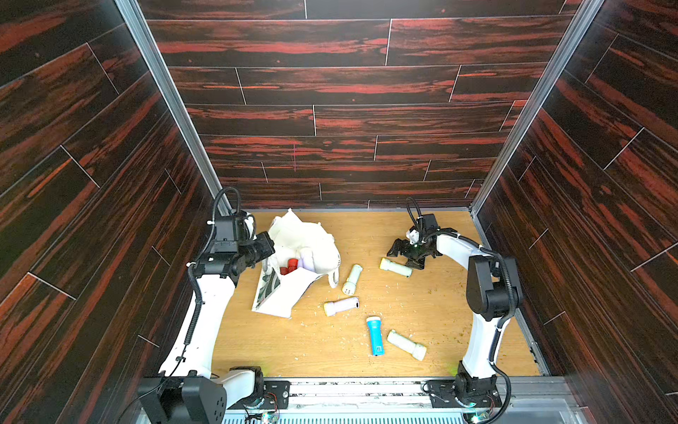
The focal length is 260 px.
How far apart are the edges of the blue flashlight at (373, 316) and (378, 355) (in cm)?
11.7
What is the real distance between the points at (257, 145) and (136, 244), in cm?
51.4
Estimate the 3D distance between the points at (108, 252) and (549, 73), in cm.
131.4
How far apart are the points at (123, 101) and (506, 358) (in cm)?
131.9
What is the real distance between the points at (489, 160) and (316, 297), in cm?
88.0
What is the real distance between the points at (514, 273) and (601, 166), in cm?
38.8
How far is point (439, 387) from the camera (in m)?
0.754
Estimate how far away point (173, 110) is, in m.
0.856
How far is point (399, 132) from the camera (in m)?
0.934
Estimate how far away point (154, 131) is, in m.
0.784
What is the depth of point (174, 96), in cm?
83.4
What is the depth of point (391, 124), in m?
0.911
